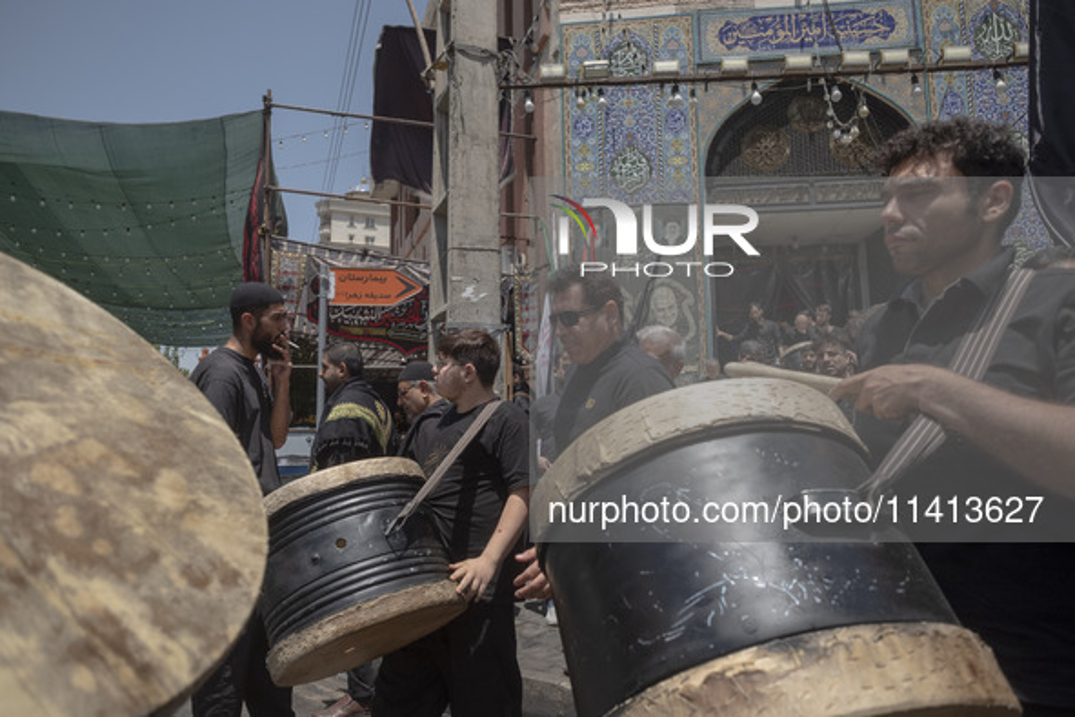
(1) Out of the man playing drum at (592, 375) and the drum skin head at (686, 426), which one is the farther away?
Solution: the man playing drum
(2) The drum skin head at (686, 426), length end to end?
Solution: 20.5 in
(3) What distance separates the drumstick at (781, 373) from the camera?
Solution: 76.1 in
